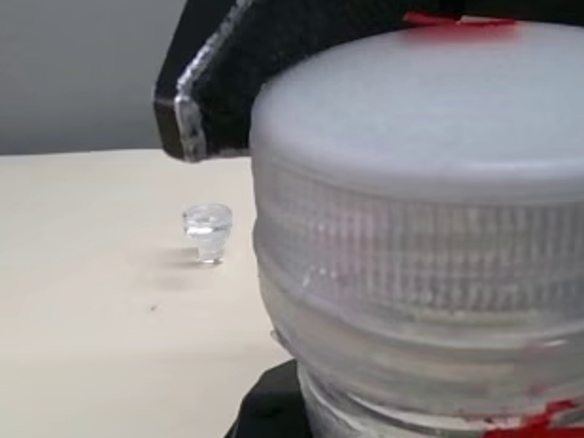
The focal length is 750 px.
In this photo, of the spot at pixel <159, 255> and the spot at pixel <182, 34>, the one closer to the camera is the spot at pixel <182, 34>.
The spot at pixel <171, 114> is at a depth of 64 millimeters.
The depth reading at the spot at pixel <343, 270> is 55 millimeters.
